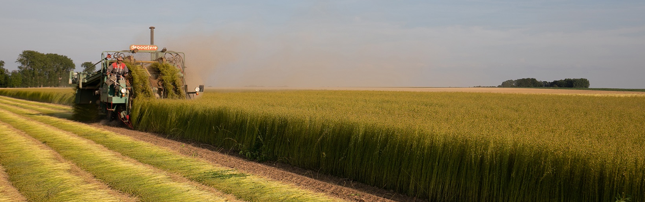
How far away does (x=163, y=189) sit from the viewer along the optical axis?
642 centimetres

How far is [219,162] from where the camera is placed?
348 inches

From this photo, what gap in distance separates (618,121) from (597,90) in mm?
61971

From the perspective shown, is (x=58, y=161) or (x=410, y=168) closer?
(x=410, y=168)

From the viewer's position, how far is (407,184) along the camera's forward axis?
21.9 ft

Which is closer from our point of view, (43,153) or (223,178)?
(223,178)

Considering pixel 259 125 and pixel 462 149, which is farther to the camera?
pixel 259 125

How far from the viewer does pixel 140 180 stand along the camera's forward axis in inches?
274

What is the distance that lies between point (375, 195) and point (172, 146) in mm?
6362

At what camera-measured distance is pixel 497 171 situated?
561 centimetres

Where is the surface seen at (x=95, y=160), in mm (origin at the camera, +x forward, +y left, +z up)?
(8732, 4547, -1184)

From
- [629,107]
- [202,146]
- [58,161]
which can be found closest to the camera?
[58,161]

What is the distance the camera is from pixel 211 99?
15670 millimetres

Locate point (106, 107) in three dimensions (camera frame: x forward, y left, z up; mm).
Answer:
(15991, 7952, -245)

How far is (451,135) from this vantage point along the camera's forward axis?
20.2 feet

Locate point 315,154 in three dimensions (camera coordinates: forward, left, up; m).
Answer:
(8.30, 0.14, -1.02)

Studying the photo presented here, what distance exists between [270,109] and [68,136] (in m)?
6.35

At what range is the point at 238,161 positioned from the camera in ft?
29.9

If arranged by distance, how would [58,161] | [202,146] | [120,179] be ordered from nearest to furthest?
[120,179] < [58,161] < [202,146]

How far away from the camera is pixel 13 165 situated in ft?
27.1

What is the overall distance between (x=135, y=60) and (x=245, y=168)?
10528 mm

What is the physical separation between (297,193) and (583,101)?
21937mm

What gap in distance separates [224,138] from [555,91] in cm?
5410
